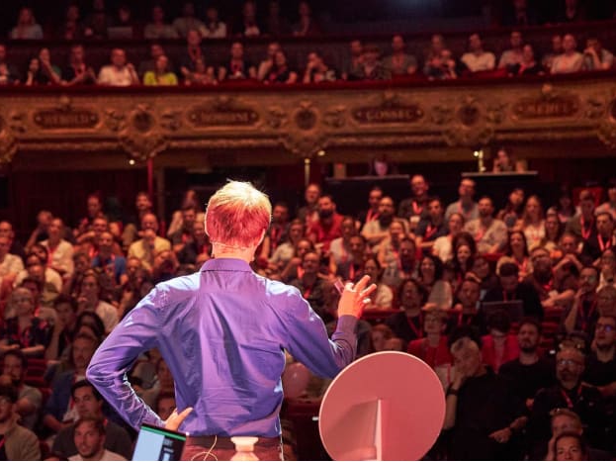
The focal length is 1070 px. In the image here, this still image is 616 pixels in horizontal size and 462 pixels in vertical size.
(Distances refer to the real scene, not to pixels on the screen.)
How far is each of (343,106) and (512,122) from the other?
1832 millimetres

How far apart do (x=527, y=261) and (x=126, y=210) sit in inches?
255

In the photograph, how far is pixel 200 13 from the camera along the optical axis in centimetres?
1494

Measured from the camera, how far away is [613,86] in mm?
11189

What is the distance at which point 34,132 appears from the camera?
11667 millimetres

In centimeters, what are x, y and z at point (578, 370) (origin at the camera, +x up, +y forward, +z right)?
(-76, 584, 147)

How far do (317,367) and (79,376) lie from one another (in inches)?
165

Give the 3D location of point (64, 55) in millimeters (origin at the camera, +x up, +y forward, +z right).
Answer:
(2005, 12279, -2786)

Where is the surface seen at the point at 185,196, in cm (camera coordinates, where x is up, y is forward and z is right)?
(34, 1040, -119)

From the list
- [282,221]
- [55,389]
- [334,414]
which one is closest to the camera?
[334,414]

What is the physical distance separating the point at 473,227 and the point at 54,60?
5.67m

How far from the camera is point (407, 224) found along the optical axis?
30.4 feet

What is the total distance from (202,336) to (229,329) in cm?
6

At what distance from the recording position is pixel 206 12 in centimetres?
1466

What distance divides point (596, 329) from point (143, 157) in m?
6.69

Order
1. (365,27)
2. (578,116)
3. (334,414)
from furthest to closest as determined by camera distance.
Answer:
(365,27), (578,116), (334,414)

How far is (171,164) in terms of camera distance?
12.7 metres

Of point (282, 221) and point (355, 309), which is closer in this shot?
point (355, 309)

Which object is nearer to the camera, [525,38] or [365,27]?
[525,38]

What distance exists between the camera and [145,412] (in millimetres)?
2519

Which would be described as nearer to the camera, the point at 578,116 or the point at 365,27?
the point at 578,116

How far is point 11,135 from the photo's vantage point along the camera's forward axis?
38.1ft

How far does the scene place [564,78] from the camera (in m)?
11.3
